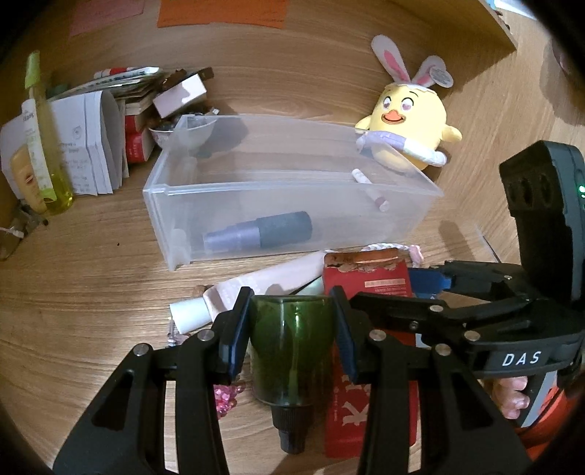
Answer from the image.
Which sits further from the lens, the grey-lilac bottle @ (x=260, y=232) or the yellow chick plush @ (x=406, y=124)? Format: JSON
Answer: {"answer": "yellow chick plush"}
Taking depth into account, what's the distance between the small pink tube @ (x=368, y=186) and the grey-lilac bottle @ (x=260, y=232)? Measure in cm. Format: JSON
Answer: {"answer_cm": 8.7}
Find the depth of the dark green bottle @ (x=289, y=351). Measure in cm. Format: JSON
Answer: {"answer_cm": 8.4}
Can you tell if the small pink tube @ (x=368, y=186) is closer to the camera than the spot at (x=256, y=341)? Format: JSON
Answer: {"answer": false}
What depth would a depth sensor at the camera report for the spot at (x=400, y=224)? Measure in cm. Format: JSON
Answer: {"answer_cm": 21.0}
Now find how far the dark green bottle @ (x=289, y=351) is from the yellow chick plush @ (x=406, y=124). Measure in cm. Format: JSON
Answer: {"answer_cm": 36.8}
